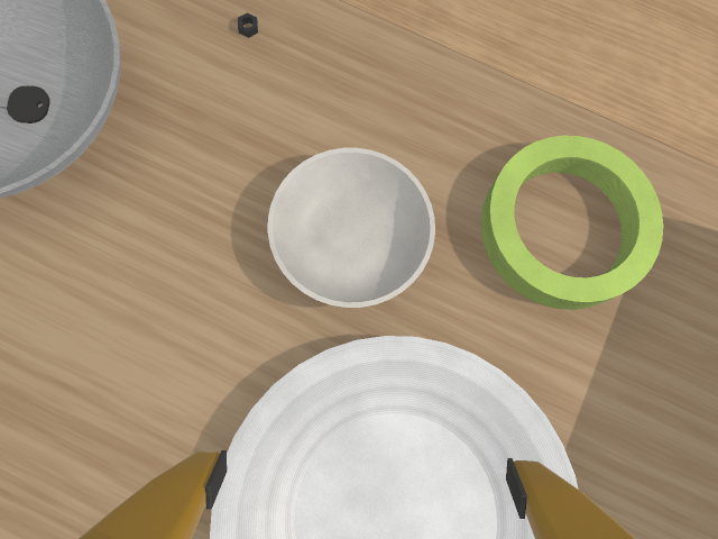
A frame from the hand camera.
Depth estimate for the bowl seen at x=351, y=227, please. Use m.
approximately 0.389 m
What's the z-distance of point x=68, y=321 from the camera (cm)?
approximately 37.1 cm
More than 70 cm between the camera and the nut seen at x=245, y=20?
no
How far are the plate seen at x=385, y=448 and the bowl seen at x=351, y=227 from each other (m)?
approximately 0.133 m
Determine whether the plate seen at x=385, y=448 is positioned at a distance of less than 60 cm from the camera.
yes
